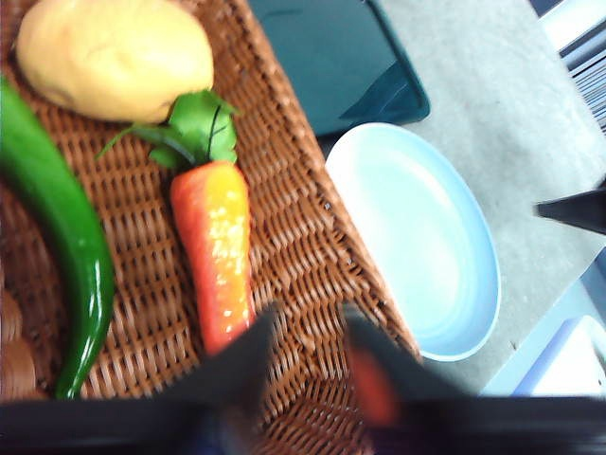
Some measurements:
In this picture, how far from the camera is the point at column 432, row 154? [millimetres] 412 mm from the camera.
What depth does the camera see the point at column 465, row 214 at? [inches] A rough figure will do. 17 in or so.
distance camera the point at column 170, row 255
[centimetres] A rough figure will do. Around 23 cm.
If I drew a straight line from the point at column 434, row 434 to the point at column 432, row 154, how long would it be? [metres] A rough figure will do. Somewhere around 0.38 m.
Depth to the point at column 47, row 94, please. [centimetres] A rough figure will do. Looks like 21 cm.
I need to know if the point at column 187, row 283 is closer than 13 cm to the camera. nope
